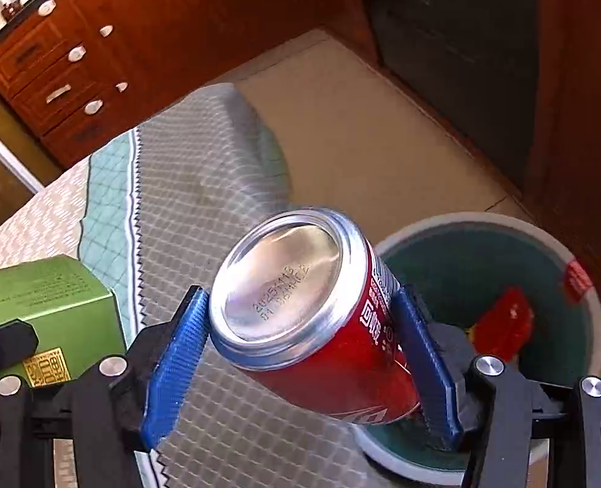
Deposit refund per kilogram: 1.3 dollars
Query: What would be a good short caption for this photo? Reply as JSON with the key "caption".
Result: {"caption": "A gripper holds a red drink can beside a round bin"}
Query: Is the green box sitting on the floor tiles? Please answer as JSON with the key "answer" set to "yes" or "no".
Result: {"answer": "no"}
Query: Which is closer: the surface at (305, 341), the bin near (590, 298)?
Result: the surface at (305, 341)
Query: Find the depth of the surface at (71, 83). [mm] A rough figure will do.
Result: about 1153 mm
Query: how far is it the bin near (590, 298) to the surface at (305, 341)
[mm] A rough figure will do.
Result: about 272 mm
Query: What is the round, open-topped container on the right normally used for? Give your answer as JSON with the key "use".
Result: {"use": "holding rubbish"}
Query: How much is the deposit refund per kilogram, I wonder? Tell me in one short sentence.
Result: The deposit refund is 1.3 dollars per kilogram.
